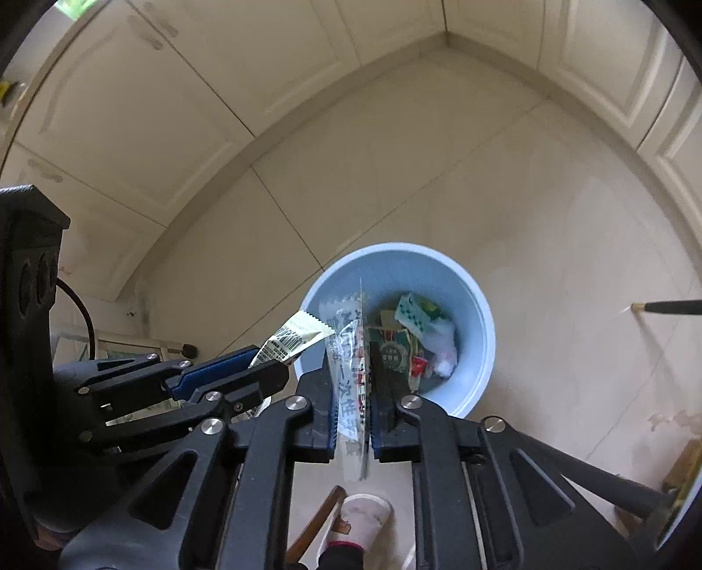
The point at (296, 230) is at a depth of 642 mm.
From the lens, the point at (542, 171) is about 490 mm away.
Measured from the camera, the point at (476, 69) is 625 mm away.
